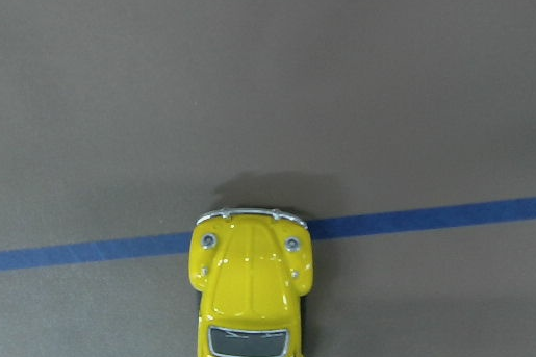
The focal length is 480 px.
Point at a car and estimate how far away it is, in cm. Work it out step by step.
Position in the image: (252, 253)
Endpoints: (190, 284), (311, 284)
Span in pixels = 311 - 190 = 121 px
True span ≈ 4.5 cm
Distance from the camera = focal length · true span / span in pixels = 480 · 4.5 / 121 = 17.9 cm
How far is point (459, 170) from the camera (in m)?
0.188
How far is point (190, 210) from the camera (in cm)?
20.3
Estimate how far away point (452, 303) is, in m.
0.209
